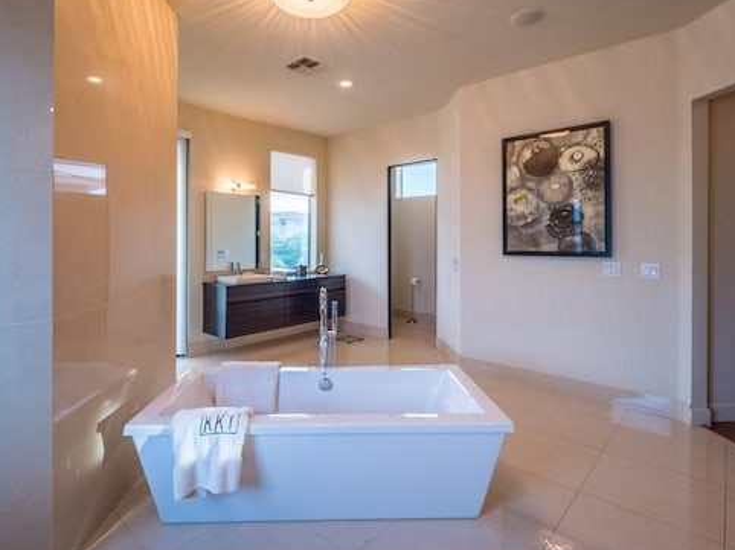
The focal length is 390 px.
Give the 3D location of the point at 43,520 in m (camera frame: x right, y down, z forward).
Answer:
(-1.27, 0.95, 1.53)

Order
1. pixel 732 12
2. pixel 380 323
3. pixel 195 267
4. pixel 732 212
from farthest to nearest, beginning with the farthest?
1. pixel 380 323
2. pixel 195 267
3. pixel 732 212
4. pixel 732 12

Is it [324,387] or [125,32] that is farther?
[324,387]

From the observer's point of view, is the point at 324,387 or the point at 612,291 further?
the point at 612,291

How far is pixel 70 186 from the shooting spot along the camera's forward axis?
5.06 ft

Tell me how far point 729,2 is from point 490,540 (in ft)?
11.7

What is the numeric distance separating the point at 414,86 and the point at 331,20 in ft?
4.86

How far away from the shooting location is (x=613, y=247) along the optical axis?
10.7ft

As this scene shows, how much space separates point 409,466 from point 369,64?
10.5ft

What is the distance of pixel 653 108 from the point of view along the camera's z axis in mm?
3035

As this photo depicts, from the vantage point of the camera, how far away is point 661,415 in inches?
125

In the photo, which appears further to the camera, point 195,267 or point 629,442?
point 195,267

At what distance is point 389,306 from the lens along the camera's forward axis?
551 cm

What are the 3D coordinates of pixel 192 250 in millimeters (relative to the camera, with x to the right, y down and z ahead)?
(-2110, -310, 4538)

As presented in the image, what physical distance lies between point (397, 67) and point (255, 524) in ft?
11.8

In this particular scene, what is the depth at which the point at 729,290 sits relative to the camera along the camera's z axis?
3036 mm

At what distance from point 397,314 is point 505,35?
506 cm

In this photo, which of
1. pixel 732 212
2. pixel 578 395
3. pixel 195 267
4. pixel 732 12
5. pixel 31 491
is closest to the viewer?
pixel 31 491

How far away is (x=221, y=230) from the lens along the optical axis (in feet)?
15.6

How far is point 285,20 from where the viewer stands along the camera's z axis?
265 cm

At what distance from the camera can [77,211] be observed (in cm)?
159

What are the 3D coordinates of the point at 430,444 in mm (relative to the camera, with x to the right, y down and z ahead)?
(286, 780, 1882)

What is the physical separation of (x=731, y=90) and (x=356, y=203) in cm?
403
